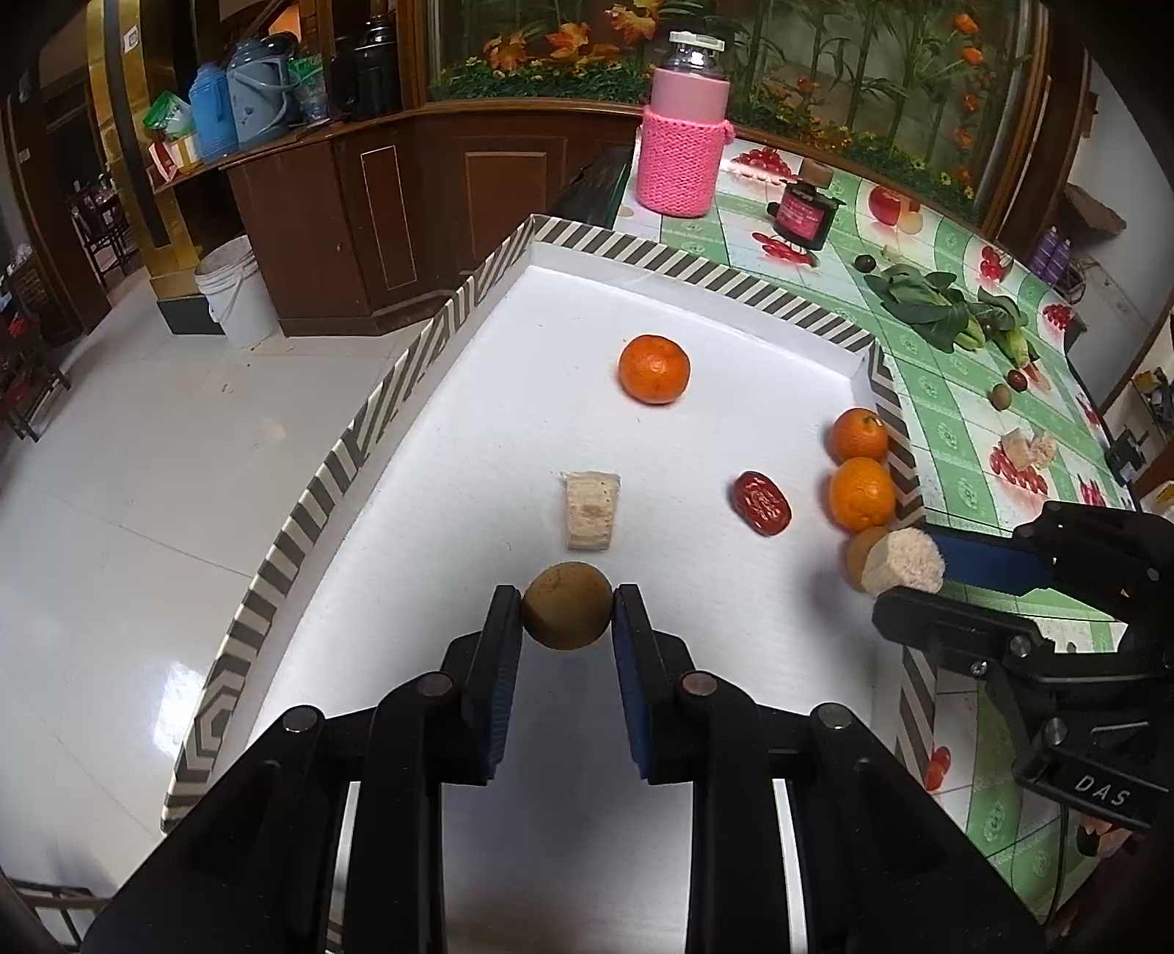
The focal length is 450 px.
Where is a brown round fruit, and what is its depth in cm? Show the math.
Location: (569, 597)
Opposite edges: (522, 605), (610, 605)
Span in pixels = 610 − 522 = 88 px
Real span ≈ 2.3 cm
Depth = focal length × real span / span in pixels = 450 × 2.3 / 88 = 11.8 cm
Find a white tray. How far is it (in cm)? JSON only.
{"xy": [564, 856], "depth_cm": 10.5}
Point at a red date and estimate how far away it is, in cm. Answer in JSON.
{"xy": [756, 498], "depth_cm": 16.9}
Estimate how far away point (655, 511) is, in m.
0.176
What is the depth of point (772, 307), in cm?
23.1
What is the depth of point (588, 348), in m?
0.222
